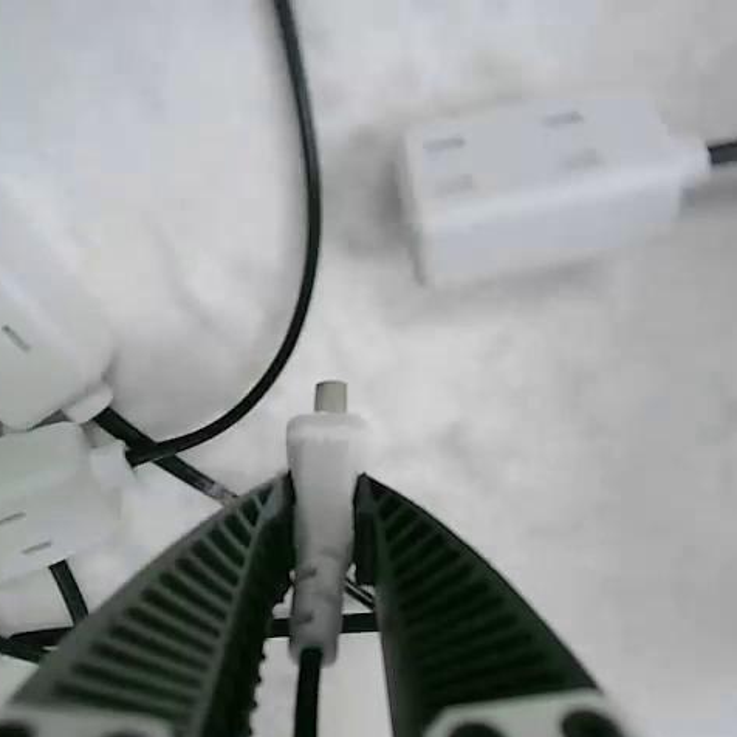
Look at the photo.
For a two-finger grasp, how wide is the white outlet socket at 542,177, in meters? 0.031
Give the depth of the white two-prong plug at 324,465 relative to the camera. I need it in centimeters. 12.1
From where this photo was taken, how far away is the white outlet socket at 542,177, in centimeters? 12.6
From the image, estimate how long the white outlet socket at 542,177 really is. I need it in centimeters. 5.6
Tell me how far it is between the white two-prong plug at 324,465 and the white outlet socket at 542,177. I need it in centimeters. 6.4
